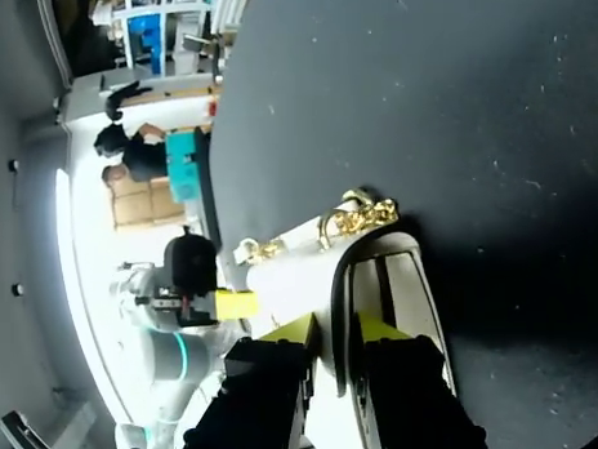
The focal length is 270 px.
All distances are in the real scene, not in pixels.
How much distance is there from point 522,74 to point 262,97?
24.3cm

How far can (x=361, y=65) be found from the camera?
4.48 inches

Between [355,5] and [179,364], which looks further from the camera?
[179,364]

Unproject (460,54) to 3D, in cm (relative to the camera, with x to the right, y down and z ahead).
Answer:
(5.2, -5.7, 6.6)

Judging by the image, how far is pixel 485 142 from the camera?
0.225 ft

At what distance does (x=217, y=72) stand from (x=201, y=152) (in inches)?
29.39

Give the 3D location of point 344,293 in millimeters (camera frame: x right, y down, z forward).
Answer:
(17, 26, 100)

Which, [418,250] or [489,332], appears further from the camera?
[418,250]

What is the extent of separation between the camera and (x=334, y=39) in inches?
5.04

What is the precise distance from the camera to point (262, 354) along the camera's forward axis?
80 millimetres

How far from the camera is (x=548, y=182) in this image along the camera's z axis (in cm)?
5.1

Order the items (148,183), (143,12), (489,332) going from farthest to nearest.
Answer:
1. (148,183)
2. (143,12)
3. (489,332)

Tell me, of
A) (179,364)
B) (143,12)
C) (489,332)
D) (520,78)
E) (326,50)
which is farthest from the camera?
(143,12)

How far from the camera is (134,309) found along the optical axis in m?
0.34

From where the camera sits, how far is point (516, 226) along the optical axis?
64mm

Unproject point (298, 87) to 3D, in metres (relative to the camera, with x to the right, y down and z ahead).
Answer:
(-0.003, -0.098, 0.178)

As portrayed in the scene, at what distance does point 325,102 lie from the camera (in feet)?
0.49

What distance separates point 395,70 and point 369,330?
0.10 m

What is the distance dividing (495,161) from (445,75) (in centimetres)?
3.6

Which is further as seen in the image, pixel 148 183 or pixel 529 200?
pixel 148 183

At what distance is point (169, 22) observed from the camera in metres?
2.15

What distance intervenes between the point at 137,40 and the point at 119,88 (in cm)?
64.0

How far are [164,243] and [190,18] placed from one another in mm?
2519
